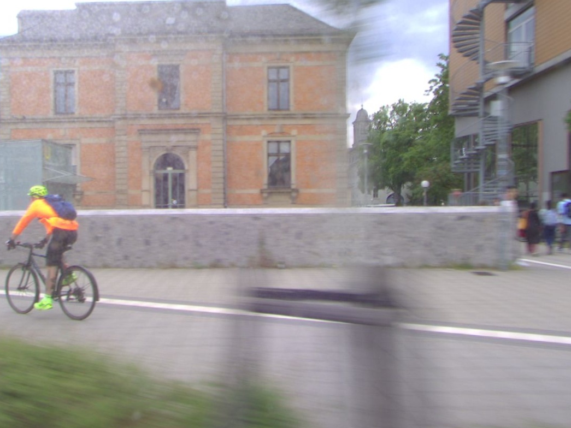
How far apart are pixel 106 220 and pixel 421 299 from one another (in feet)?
25.7

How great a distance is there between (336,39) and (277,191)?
1123 inches

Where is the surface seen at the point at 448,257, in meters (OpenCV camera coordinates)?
(3.51, 0.91, 12.28)

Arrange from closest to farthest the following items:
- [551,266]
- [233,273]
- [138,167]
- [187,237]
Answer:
[233,273], [187,237], [551,266], [138,167]

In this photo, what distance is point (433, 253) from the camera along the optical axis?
12281mm

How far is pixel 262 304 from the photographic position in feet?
25.8

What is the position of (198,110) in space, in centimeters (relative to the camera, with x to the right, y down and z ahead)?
(-486, -556, 2953)

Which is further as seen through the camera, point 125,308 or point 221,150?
point 221,150

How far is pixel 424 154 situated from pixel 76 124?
45.2 m

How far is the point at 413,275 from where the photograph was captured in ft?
36.5

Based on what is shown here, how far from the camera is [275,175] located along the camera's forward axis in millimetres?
35835

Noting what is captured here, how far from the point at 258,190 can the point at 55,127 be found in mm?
12209

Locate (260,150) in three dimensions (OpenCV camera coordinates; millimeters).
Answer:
(-1435, -3453, 30577)

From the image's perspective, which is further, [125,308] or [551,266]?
[551,266]

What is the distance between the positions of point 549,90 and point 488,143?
342 cm

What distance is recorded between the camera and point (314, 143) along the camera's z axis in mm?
30786

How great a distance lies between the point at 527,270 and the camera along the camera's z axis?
12247 mm

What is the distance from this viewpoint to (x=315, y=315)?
718cm

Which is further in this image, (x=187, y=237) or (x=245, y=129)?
(x=245, y=129)

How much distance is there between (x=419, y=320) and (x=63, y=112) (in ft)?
109

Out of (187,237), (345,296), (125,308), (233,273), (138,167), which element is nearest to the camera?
(125,308)

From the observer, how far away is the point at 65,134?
29.6m

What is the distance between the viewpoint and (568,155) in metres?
25.0
